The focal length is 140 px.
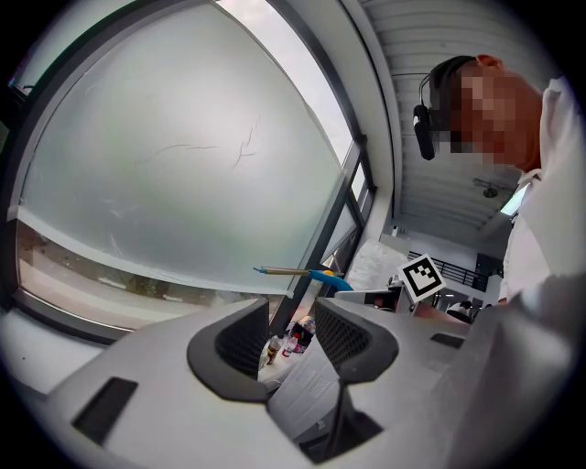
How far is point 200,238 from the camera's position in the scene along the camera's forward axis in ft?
1.757

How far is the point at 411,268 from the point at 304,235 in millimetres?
880

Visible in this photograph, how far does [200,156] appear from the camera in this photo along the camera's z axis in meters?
0.448

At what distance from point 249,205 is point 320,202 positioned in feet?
2.089

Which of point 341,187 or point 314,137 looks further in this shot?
point 341,187

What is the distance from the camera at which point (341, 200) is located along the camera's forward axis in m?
1.151

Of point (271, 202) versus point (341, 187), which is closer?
point (271, 202)

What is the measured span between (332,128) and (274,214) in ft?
3.427

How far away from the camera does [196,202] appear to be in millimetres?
491

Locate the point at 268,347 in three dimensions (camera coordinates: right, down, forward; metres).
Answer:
(-0.138, 0.730, 0.724)

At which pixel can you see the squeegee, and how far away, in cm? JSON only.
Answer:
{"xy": [320, 275], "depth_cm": 31.0}

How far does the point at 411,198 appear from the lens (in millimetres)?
2086

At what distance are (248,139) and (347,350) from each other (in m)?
0.749

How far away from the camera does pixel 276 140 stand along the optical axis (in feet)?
2.204

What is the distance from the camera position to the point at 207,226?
1.795ft

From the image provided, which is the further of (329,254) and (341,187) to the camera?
(329,254)

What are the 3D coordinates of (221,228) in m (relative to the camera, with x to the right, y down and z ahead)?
(-0.316, -0.018, 0.594)

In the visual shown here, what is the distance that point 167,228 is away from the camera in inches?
16.91
